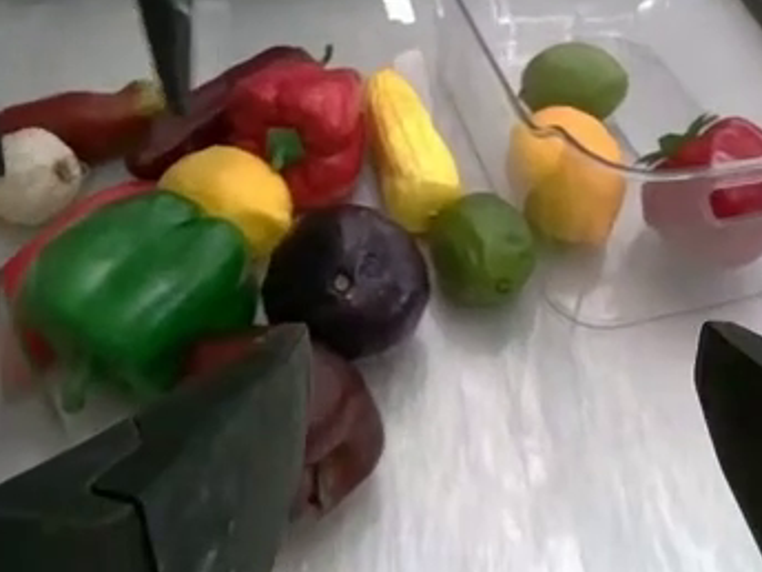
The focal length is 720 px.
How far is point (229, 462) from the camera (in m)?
0.078
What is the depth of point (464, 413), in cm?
30.2
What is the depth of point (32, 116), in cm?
36.9
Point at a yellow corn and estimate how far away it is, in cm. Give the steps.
Pixel: (413, 147)
Edge pixels: (374, 159), (443, 140)
Size in pixels = sqrt((443 - 374)^2 + (159 - 140)^2) = 72 px
True size: about 3.6 cm
Depth = focal length * true size / size in pixels = 720 * 3.6 / 72 = 36.0 cm
